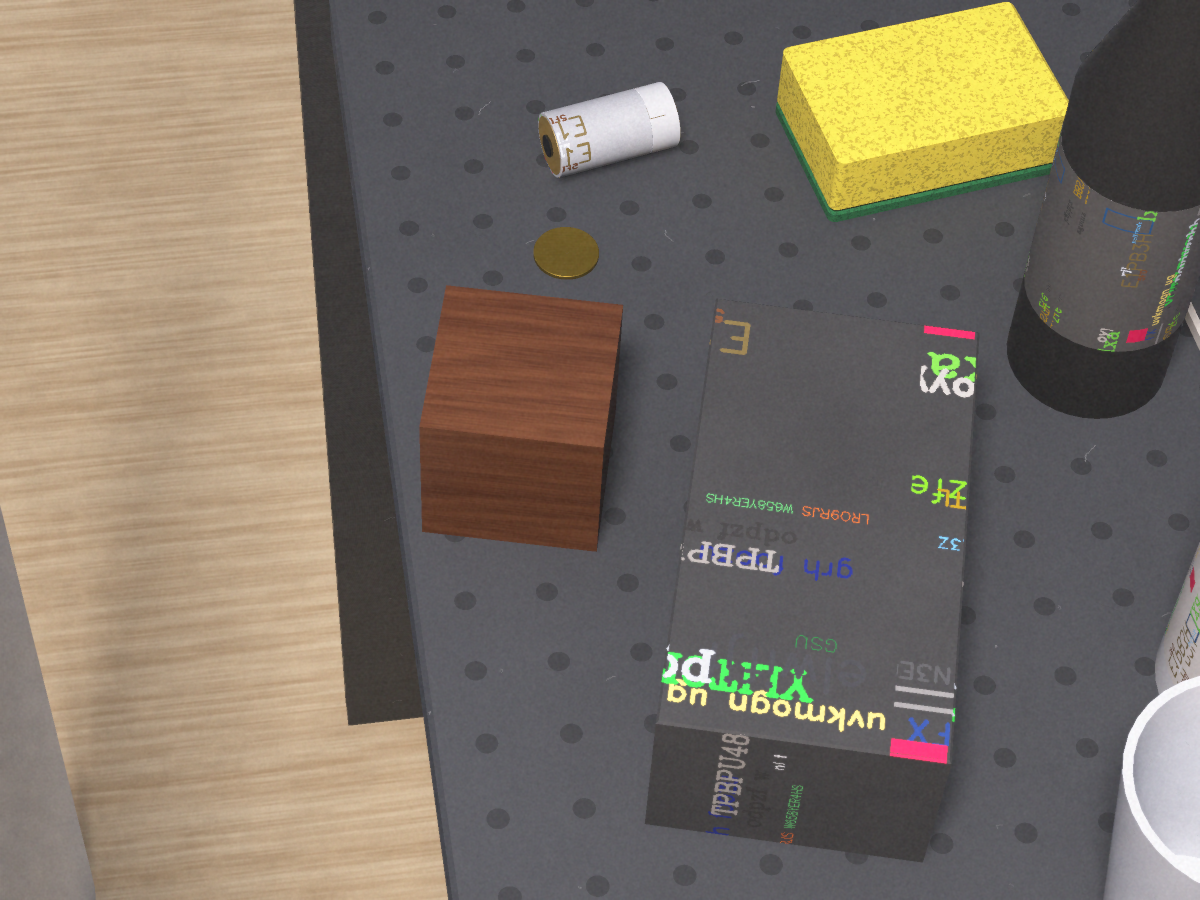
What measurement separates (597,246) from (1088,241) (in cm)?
20.0

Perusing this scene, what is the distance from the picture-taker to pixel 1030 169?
1.048m

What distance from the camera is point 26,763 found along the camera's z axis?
1363 millimetres

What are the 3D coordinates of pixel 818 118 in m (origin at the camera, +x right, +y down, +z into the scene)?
(0.083, -0.127, 1.019)

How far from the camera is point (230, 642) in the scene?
1820 millimetres

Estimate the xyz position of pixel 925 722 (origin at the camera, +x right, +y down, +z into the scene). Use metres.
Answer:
(0.101, 0.084, 0.827)

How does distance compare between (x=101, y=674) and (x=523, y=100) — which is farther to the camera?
(x=101, y=674)

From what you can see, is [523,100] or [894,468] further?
[523,100]

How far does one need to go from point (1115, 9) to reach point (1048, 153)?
0.104m

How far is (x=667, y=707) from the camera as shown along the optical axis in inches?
32.54

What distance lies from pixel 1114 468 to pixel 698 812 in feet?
0.714

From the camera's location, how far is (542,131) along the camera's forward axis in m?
1.039

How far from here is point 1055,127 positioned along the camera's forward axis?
1.030 metres

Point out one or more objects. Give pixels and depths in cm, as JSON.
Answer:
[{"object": "cube", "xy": [519, 418], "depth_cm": 89.6}, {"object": "box", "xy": [819, 584], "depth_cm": 85.6}]

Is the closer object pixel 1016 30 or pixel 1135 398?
pixel 1135 398

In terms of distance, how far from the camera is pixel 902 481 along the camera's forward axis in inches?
34.69

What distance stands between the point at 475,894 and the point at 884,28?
39.2 cm

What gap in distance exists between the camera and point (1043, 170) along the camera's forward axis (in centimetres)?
105.0
